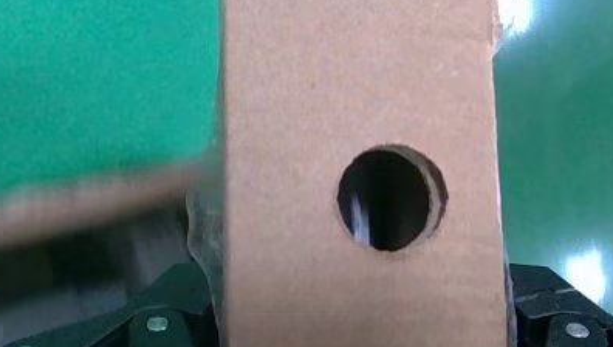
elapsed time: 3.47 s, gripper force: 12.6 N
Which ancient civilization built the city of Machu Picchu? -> The Inca built Machu Picchu.
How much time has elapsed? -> 3.47 s
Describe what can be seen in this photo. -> A brown cardboard piece with a hole in it fills the middle of the view, with black gripper parts at the bottom corners. Green surfaces show on both sides, and a blurry brown edge with a dark area beneath it is at the left.
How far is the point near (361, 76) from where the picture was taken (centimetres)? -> 11.9cm
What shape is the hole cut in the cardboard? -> The hole is round.
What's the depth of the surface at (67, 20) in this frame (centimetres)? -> 58.0cm
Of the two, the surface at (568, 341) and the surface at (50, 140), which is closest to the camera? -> The surface at (568, 341)
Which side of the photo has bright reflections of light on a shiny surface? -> The bright reflections are on the right side.
